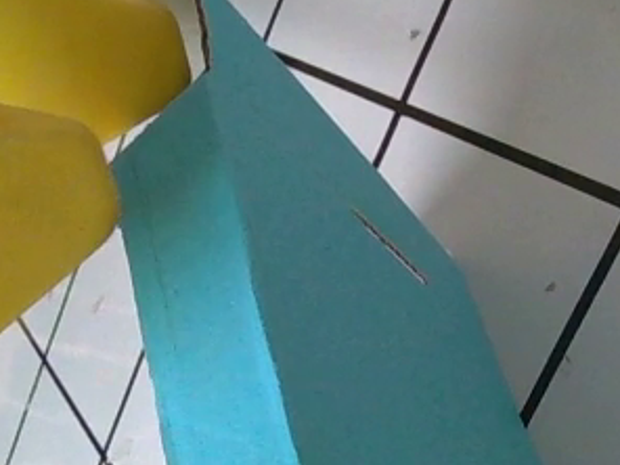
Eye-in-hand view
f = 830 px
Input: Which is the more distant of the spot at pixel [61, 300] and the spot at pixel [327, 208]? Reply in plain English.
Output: I'd go with the spot at pixel [61, 300].
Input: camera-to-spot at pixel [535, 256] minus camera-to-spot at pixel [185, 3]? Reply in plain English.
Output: 66 millimetres farther.
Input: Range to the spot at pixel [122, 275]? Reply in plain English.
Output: I'd say 416 millimetres.
